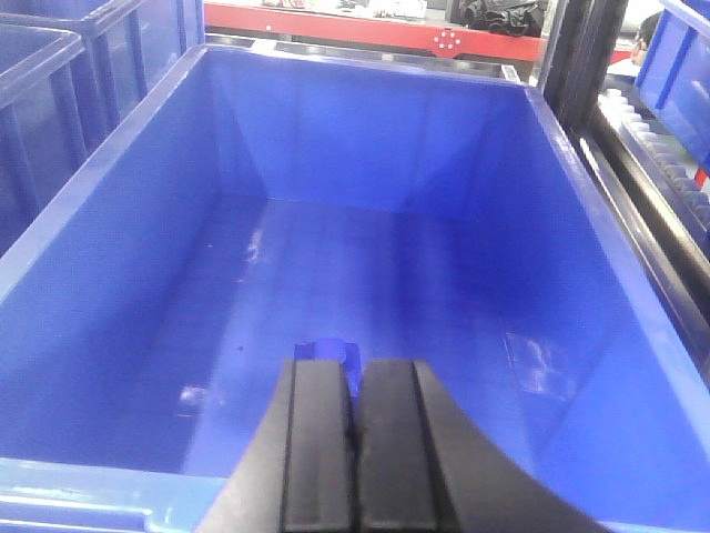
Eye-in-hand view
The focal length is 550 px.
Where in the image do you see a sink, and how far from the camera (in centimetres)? Not found.
At which pixel can you see a large blue bin, and how far away, in centimetres? column 366, row 121, 59.1 cm
Out of the surface at column 659, row 126 and the surface at column 285, row 107, which is closer in? surface at column 285, row 107
what is distance between the surface at column 680, row 312 and the surface at column 20, row 410
Measure in centimetres. Just the number. 55.9
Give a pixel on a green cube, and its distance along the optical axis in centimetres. Not in this picture.
